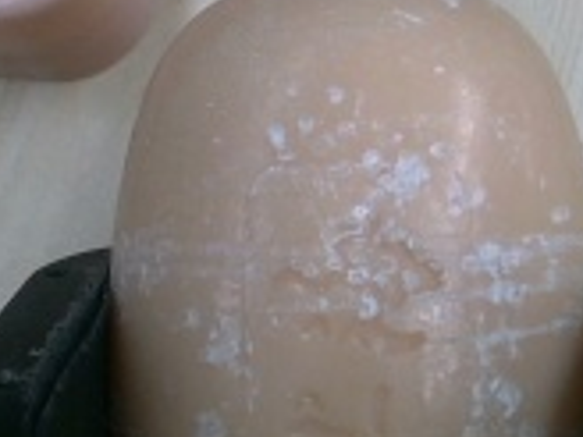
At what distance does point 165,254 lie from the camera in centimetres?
7.8

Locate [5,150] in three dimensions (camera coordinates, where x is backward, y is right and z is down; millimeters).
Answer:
(-163, -61, -14)

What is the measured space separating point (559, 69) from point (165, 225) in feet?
0.372

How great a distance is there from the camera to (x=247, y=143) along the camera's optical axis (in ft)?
0.250

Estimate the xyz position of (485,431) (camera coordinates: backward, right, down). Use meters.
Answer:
(-0.074, 0.019, 0.021)

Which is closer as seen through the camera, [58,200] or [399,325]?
[399,325]

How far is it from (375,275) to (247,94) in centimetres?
2.2

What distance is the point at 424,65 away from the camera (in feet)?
0.252

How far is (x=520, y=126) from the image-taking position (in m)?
0.079

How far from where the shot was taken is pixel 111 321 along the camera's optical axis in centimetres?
8.5

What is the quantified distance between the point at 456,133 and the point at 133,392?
0.139 feet

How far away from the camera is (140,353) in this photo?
79 mm

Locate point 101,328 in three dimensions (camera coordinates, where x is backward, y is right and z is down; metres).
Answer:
(-0.083, -0.021, 0.012)

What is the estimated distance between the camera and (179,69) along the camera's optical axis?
84 mm

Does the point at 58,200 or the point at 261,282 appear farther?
the point at 58,200

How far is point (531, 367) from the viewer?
7.6cm

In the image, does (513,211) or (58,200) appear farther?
(58,200)

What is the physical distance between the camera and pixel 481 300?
0.243ft

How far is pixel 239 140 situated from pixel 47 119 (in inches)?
3.92

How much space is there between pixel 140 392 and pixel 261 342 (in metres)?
0.016
